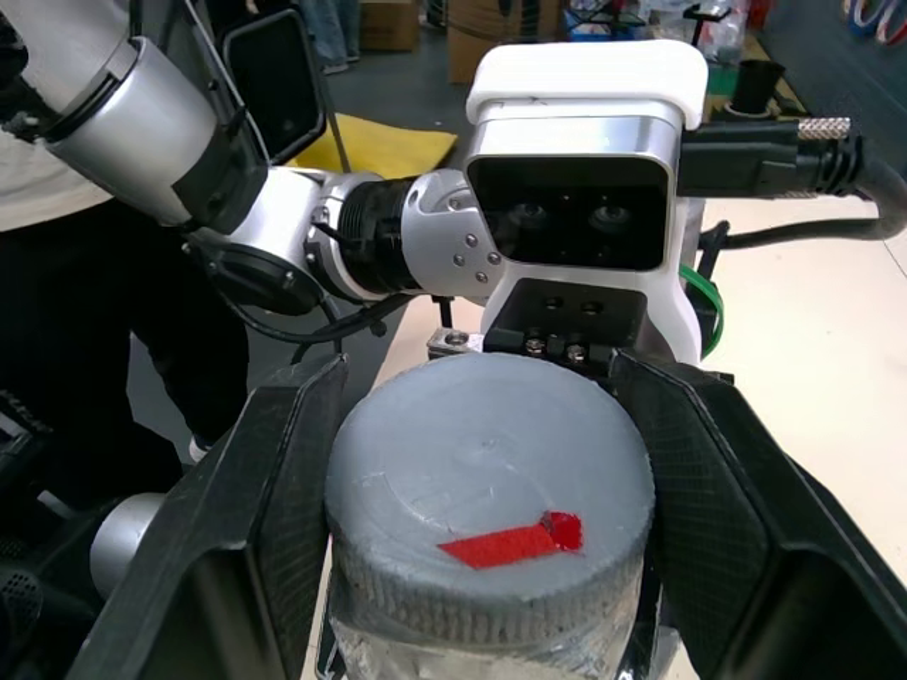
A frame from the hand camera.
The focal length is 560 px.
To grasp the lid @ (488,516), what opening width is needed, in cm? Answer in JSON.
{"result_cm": 4.4}
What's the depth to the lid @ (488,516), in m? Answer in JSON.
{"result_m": 0.071}
